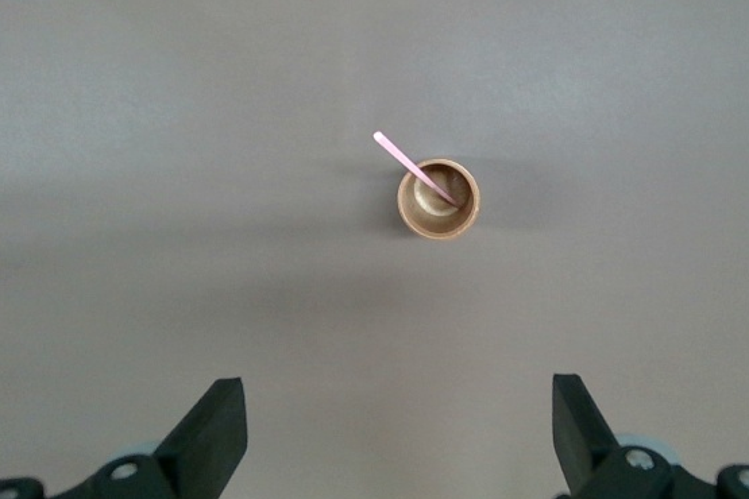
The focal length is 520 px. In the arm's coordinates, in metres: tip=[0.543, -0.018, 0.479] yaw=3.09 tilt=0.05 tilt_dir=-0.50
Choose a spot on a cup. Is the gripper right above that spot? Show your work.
Cup: at (437, 220)
Going straight down, the gripper lands at: (439, 209)
Offset right in the picture ≈ -0.001 m
Offset up in the picture ≈ -0.009 m
Picture right, in the arm's axes = (cos(yaw), sin(yaw)) = (cos(3.09), sin(3.09)) = (-0.999, 0.052)
Picture up, in the arm's axes = (-sin(yaw), cos(yaw)) = (-0.052, -0.999)
Move = offset right × picture right + offset up × picture up = -0.001 × (-0.999, 0.052) + (-0.009) × (-0.052, -0.999) = (0.001, 0.009) m
Target = tip + move = (0.543, -0.018) + (0.001, 0.009) = (0.544, -0.009) m
Distance to move = √(0.001² + 0.009²) = 0.009 m
Lined up (within 0.02 m)? 0.009 < 0.02, so yes
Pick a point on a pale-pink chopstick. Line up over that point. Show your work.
Pale-pink chopstick: at (410, 166)
Going straight down, the gripper lands at: (439, 209)
Offset right in the picture ≈ -0.025 m
Offset up in the picture ≈ 0.055 m
Picture right, in the arm's axes = (cos(yaw), sin(yaw)) = (cos(3.09), sin(3.09)) = (-0.999, 0.052)
Picture up, in the arm's axes = (-sin(yaw), cos(yaw)) = (-0.052, -0.999)
Move = offset right × picture right + offset up × picture up = -0.025 × (-0.999, 0.052) + 0.055 × (-0.052, -0.999) = (0.022, -0.056) m
Target = tip + move = (0.543, -0.018) + (0.022, -0.056) = (0.565, -0.074) m
Distance to move = √(0.022² + (-0.056)²) = 0.060 m
Lined up before moving (within 0.02 m)? 0.060 ≥ 0.02, so no
